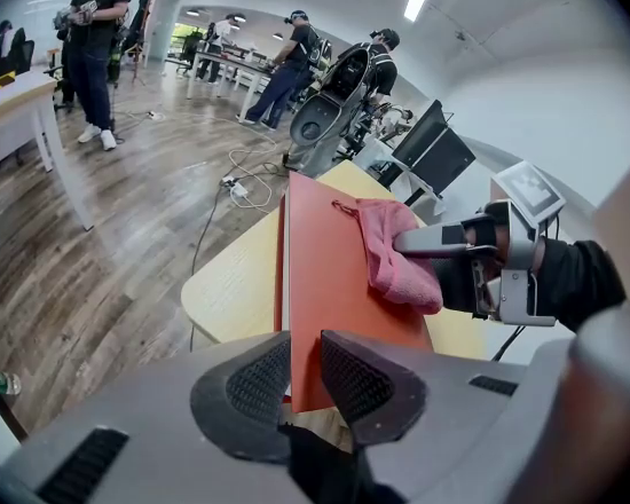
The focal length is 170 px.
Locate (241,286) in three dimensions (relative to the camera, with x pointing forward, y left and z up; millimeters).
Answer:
(140, 63, -31)

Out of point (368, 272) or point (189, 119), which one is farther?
point (189, 119)

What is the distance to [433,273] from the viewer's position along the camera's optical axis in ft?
0.586

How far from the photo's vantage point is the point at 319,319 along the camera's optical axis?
0.439ft

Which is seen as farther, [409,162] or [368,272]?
[409,162]

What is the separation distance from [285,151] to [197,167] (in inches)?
47.26

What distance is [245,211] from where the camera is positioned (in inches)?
44.71

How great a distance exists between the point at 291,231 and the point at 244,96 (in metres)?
4.345

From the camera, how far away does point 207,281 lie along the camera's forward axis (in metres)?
0.128

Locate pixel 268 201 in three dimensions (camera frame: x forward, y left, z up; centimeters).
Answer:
(131.4, 36.9, 40.8)

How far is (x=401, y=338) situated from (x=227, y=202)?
1.247 meters

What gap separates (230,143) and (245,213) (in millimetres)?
1013

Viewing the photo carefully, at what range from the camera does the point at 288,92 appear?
177.4 centimetres

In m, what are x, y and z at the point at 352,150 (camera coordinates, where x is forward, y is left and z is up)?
(2.721, -0.667, 1.763)

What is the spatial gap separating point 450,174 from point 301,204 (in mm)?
1595

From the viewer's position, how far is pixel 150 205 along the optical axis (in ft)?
2.517

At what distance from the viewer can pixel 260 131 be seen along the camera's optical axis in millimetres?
1990

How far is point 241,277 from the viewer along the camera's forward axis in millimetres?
145

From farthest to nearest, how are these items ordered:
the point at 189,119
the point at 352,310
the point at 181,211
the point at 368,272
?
the point at 189,119, the point at 181,211, the point at 368,272, the point at 352,310

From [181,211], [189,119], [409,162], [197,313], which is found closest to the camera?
[197,313]

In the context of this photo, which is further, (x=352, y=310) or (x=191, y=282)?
(x=352, y=310)

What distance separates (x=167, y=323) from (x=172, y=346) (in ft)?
0.336

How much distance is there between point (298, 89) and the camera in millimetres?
2870
